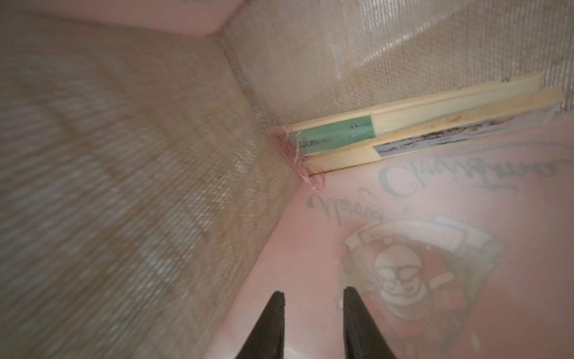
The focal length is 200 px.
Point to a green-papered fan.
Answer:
(332, 133)

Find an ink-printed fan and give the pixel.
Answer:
(435, 139)

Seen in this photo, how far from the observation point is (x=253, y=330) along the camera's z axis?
69mm

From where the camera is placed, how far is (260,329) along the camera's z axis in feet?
0.22
